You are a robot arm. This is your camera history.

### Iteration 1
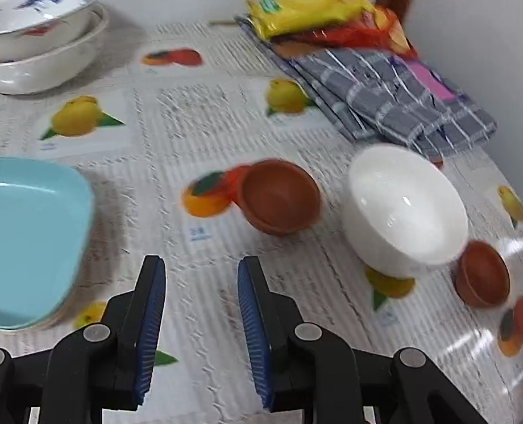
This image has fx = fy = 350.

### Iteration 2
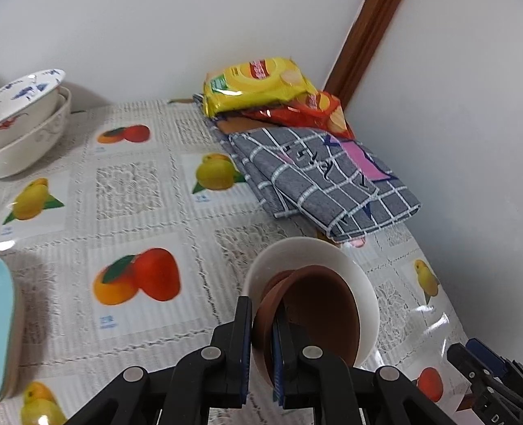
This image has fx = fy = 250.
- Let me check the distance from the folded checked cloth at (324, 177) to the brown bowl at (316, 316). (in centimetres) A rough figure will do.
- 24 cm
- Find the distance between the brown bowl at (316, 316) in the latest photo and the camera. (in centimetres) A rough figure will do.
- 13 cm
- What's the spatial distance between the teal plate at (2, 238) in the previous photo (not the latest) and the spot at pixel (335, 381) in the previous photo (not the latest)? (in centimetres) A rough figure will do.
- 26 cm
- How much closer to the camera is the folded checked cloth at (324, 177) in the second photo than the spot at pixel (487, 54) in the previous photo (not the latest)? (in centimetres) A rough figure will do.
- 16 cm
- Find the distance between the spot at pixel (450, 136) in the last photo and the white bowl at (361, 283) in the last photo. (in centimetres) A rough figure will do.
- 40 cm
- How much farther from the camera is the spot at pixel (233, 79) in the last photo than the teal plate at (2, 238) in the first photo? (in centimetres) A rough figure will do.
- 16 cm
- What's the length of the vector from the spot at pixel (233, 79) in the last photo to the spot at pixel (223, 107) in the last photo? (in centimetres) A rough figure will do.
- 6 cm
